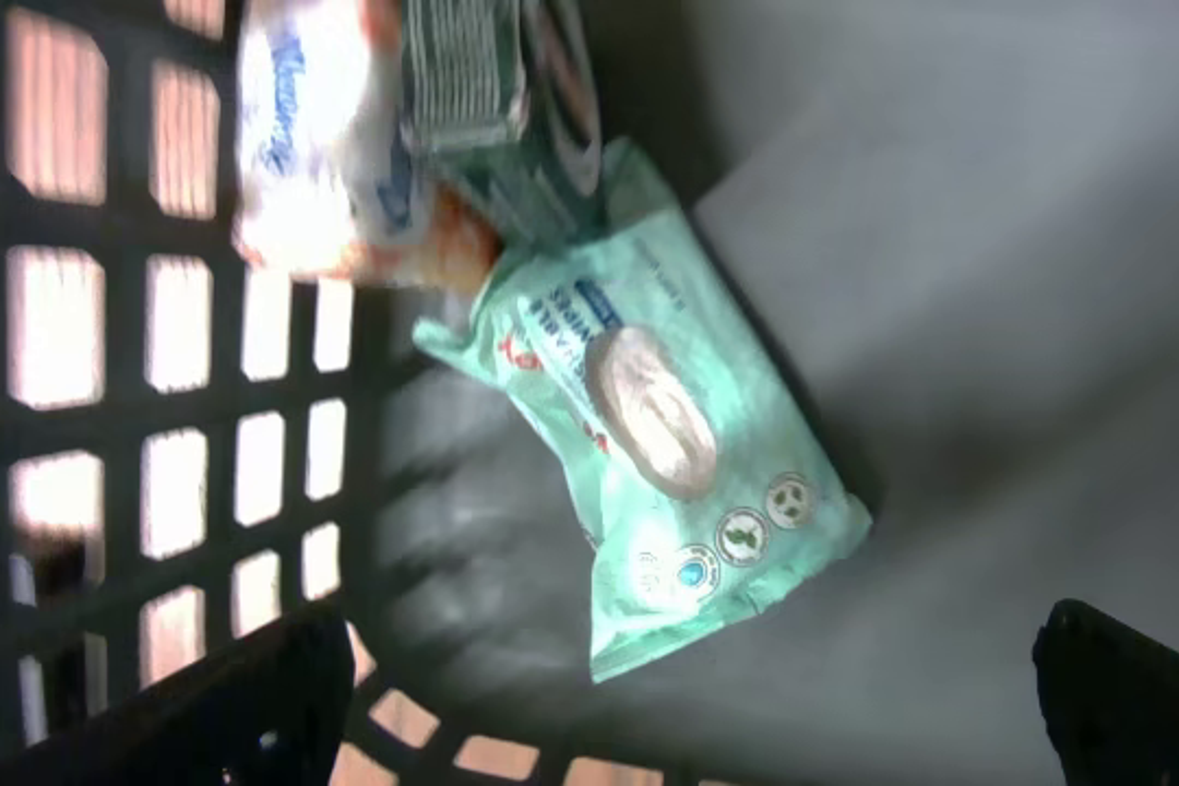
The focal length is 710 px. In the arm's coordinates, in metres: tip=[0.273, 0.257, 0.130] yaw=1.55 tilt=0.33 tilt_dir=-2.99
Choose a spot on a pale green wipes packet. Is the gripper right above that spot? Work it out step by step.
Pale green wipes packet: at (610, 339)
Spot straight below the gripper: (702, 491)
Error right in the image ≈ -0.024 m
Error up in the image ≈ 0.037 m
Image right, in the arm's axes = (cos(yaw), sin(yaw)) = (cos(1.55), sin(1.55)) = (0.021, 1.000)
Image up, in the arm's axes = (-sin(yaw), cos(yaw)) = (-1.000, 0.021)
Move = error right × image right + error up × image up = -0.024 × (0.021, 1.000) + 0.037 × (-1.000, 0.021) = (-0.038, -0.023) m
Goal = tip + move = (0.273, 0.257) + (-0.038, -0.023) = (0.235, 0.234) m
Length of the move = √((-0.038)² + (-0.023)²) = 0.044 m
Lined up (within 0.02 m)? 0.044 ≥ 0.02, so no
